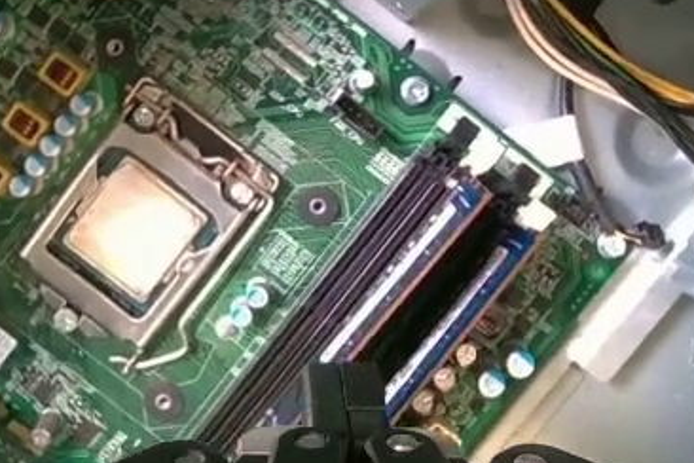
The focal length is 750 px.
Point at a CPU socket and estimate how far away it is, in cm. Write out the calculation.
Position in the image: (171, 200)
Endpoints: (86, 312), (217, 129)
Apparent span = sqrt((217 - 86)**2 + (312 - 129)**2) = 225 px
True span ~ 6.6 cm
Distance from the camera = focal length * true span / apparent span = 750 * 6.6 / 225 = 22.0 cm
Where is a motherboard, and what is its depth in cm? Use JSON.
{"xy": [95, 177], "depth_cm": 21.7}
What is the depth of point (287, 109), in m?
0.217
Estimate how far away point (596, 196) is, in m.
0.213
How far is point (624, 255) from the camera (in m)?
0.217
